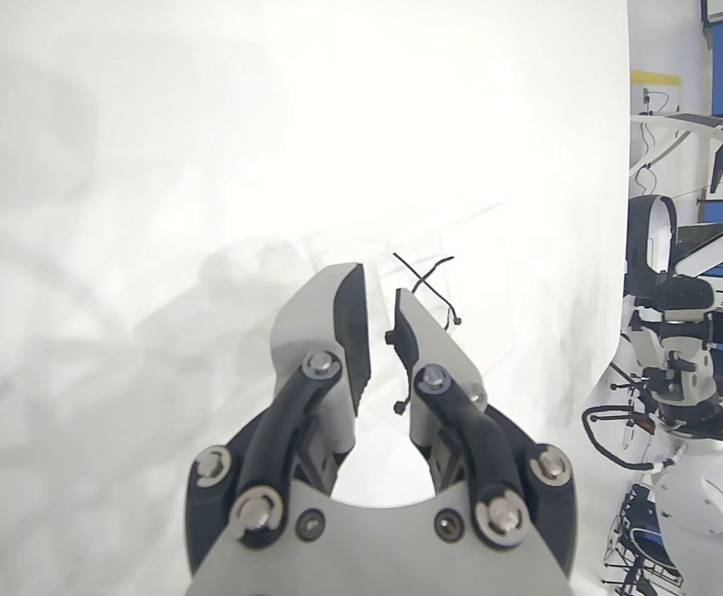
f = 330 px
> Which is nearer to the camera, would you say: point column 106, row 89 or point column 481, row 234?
Point column 106, row 89
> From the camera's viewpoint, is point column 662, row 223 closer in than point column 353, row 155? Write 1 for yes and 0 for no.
0
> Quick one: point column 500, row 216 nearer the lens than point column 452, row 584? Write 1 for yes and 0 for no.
0
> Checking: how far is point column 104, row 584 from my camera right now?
0.126 meters
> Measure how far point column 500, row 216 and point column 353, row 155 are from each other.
0.141 meters
